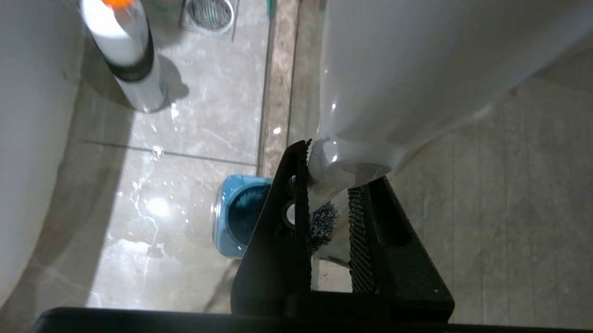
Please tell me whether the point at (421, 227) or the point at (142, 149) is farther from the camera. point at (421, 227)
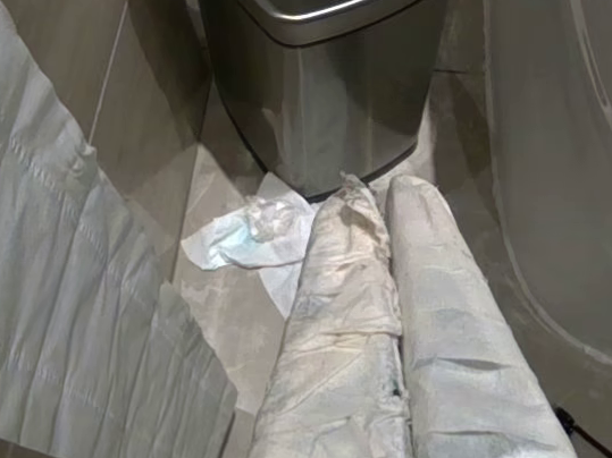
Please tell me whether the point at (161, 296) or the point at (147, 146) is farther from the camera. point at (147, 146)
